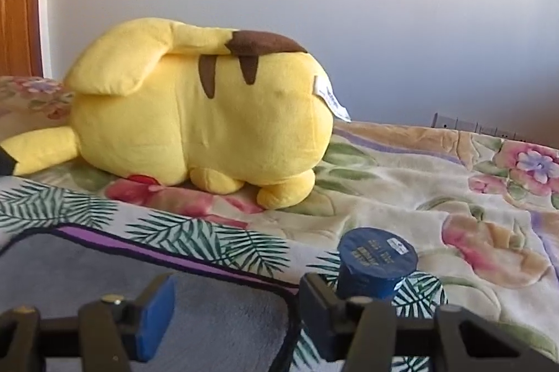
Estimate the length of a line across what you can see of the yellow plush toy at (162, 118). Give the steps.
True span ≈ 21.8 cm
Edges: (155, 178), (175, 21)
Apparent span = √((175 - 155)² + (178 - 21)²) = 158 px
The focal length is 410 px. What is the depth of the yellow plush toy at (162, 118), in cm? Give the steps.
Distance from the camera = focal length × true span / apparent span = 410 × 21.8 / 158 = 56.6 cm
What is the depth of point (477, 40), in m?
1.211
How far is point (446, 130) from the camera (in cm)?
72.5
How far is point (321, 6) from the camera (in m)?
1.351
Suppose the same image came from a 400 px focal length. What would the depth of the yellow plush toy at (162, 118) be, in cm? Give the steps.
Distance from the camera = focal length × true span / apparent span = 400 × 21.8 / 158 = 55.2 cm
